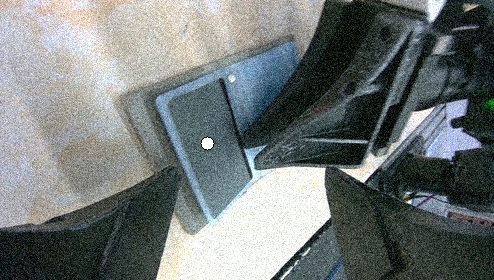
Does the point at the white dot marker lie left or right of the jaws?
left
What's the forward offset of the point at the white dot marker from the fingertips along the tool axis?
1.2 inches
